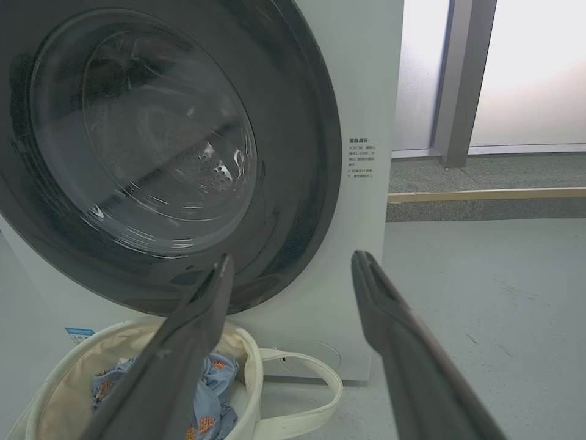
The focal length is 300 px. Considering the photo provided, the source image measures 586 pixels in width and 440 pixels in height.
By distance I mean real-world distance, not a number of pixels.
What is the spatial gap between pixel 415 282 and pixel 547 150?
100.0 cm

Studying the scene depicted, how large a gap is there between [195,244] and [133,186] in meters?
0.133

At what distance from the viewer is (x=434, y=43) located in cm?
116.6

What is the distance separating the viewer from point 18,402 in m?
0.596

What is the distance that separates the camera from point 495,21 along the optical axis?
1057mm

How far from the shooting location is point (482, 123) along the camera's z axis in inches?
49.48

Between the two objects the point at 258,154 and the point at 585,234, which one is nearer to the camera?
the point at 258,154

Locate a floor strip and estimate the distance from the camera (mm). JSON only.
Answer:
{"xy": [513, 195], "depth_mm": 1041}

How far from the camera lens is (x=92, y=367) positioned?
463mm

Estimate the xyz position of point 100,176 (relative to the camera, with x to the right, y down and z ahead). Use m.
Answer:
(-0.291, -0.065, 0.449)

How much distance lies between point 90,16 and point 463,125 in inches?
48.61

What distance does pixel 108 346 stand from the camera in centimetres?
48.8

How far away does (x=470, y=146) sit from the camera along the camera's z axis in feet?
4.326

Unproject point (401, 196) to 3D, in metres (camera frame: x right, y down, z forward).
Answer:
(0.385, -0.083, 1.079)

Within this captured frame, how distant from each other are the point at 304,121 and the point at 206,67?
135 mm

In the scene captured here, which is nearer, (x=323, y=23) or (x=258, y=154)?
(x=323, y=23)

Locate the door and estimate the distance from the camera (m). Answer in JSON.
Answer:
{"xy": [293, 123], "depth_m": 0.306}

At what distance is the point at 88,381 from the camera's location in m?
0.453
